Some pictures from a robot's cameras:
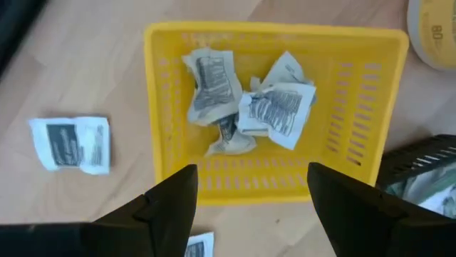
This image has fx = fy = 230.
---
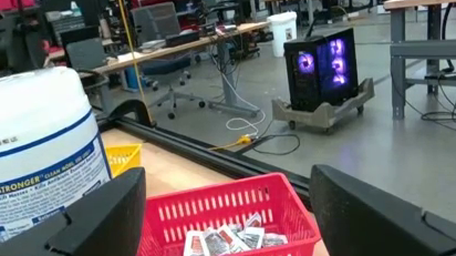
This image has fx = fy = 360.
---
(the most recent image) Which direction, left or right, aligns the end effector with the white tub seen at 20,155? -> Should be left.
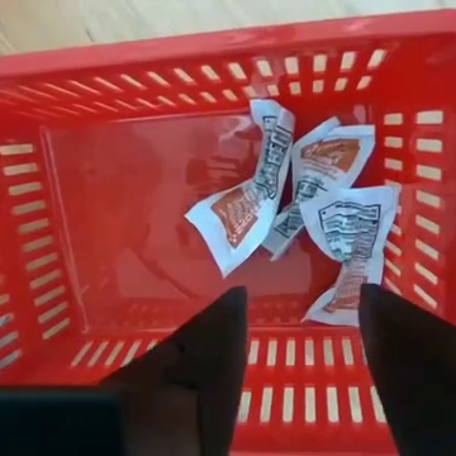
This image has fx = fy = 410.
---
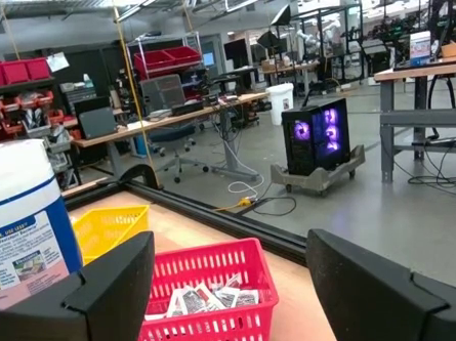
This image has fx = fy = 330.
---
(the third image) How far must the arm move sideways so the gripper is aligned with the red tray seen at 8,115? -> Approximately 9.3 centimeters left.
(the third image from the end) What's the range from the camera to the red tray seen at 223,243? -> Depth: 32.8 centimeters.
